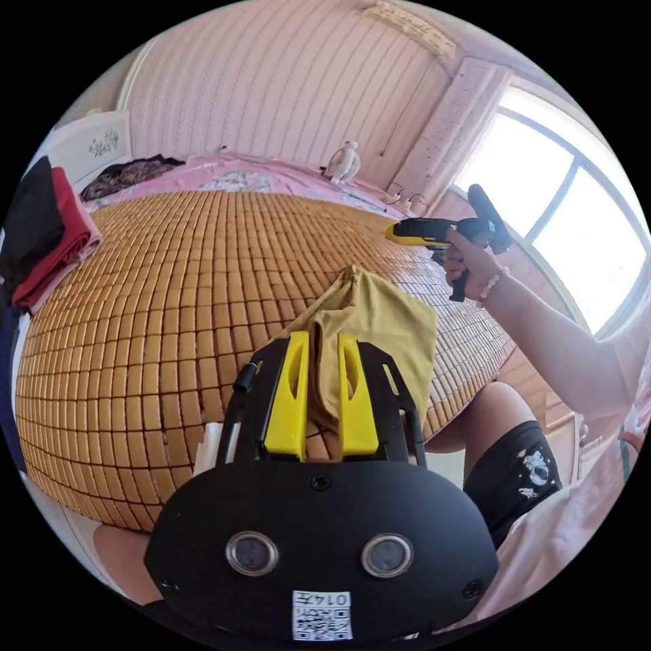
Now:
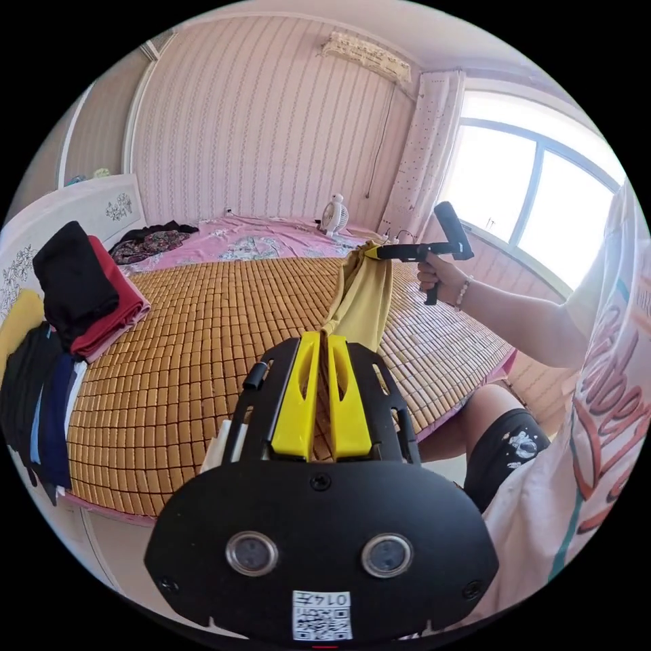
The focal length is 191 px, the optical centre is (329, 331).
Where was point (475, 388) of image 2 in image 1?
[485, 384]
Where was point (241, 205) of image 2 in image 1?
[239, 142]
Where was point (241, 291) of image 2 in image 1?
[214, 222]
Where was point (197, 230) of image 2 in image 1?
[184, 163]
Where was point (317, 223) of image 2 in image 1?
[322, 170]
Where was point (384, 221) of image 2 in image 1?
[396, 183]
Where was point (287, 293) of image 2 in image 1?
[274, 229]
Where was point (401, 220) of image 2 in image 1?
[414, 185]
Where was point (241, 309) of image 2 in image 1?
[208, 241]
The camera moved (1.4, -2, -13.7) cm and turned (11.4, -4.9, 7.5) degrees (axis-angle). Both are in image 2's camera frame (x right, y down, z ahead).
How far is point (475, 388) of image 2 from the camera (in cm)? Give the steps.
Same point in image 1: (485, 384)
Lens distortion: too large to triangulate
Depth by eye ≈ 45.1 cm
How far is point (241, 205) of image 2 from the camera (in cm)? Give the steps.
Same point in image 1: (239, 142)
Lens distortion: too large to triangulate
Depth by eye ≈ 143.3 cm
